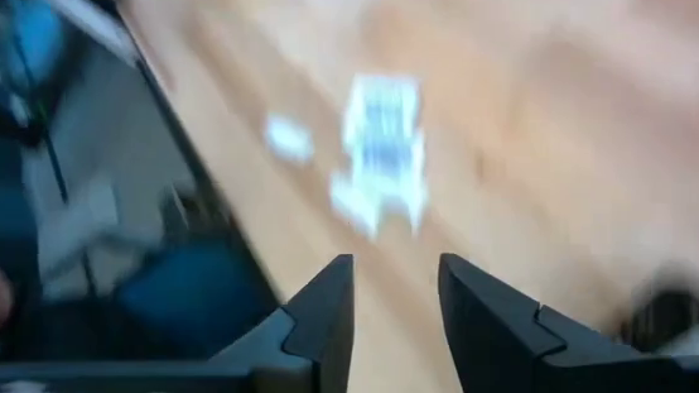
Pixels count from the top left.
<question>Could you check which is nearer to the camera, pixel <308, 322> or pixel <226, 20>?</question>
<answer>pixel <308, 322></answer>
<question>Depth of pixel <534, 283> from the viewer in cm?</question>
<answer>22.4</answer>
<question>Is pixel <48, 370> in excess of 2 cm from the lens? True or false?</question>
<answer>true</answer>
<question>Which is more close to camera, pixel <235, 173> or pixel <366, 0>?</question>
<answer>pixel <366, 0></answer>
